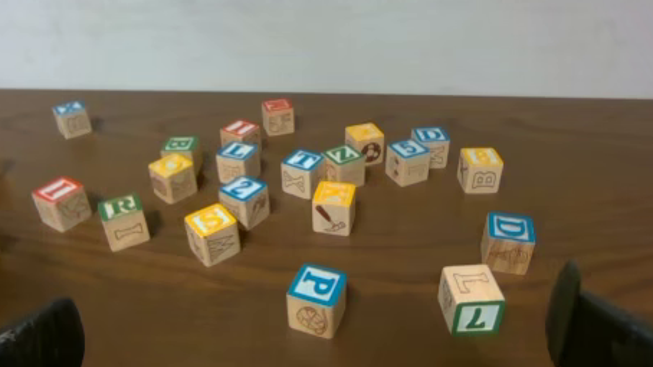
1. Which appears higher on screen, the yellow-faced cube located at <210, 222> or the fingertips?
the yellow-faced cube located at <210, 222>
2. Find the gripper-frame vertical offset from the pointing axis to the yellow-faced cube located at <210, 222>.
0.109 m down
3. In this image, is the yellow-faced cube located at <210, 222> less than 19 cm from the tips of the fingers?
no
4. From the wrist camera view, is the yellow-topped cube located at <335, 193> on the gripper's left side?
no
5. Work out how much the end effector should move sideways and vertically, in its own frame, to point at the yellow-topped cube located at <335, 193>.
0.018 m right / 0.101 m down
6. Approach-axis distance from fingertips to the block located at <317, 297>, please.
0.153 m
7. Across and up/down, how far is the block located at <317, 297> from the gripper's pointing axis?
0.003 m right / 0.117 m down
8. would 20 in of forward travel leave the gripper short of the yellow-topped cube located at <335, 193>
no
